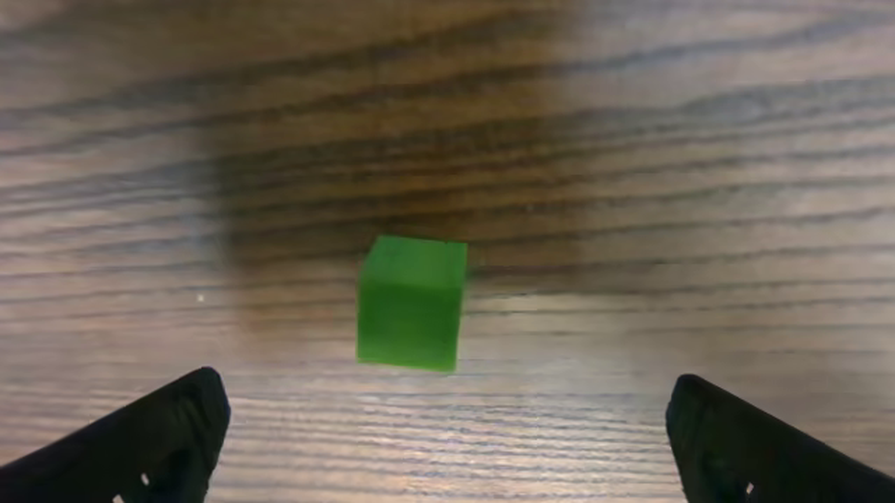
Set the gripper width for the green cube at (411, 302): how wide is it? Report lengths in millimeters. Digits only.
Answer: 25
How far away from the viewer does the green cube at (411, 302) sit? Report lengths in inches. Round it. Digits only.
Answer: 4
